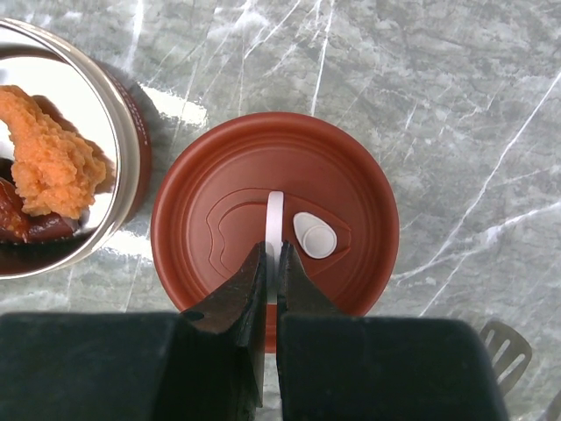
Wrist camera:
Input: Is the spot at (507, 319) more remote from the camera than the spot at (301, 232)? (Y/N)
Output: Y
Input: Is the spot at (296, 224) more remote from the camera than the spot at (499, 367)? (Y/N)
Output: N
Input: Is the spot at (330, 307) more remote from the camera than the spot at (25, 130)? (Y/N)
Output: N
